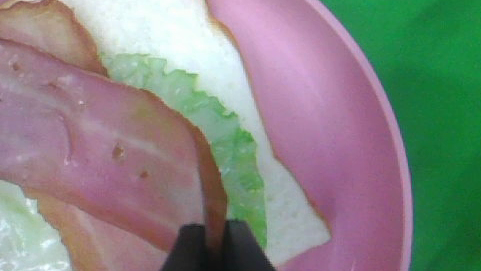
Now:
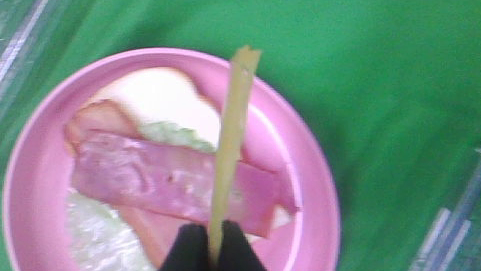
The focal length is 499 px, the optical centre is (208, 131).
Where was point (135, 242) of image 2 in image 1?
[63, 261]
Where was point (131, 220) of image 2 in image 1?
[60, 221]
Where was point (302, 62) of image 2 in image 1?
[366, 4]
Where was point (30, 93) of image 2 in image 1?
out of view
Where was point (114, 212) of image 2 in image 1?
[32, 204]
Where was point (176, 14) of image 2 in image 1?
out of view
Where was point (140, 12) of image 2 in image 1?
out of view
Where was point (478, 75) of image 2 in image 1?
out of view
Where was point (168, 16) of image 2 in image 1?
out of view
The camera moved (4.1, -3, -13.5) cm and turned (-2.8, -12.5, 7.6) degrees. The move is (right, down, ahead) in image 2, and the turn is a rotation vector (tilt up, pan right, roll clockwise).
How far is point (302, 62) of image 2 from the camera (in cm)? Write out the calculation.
Same point in image 1: (366, 4)
Lens distortion: small
Corrected for the turn = (366, 4) rotated by (2.8, 12.5, -7.6) degrees = (477, -66)
Disparity in x = 477 - 302 = 175 px
Pixels from centre = 477 - 208 = 269 px
Depth = (focal length * move right - pixels from centre * move ahead) / disparity = (499 * 4.1 - 269 * (-13.5)) / 175 = (2045.9 - (-3631.5)) / 175 = 5677.4 / 175 = 32.4 cm
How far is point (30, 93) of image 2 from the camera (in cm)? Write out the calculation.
Same point in image 1: out of view, so can't triangulate
Estimated depth: about 35.0 cm
